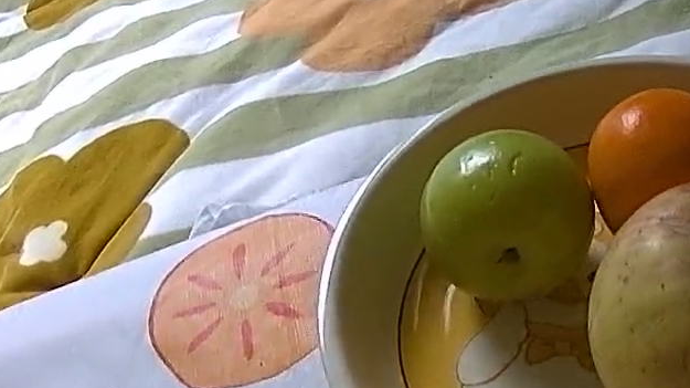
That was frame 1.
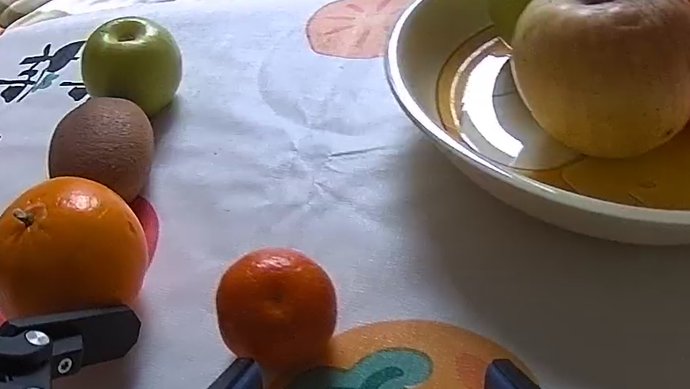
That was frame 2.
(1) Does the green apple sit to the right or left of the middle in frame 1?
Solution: right
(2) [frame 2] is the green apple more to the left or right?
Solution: left
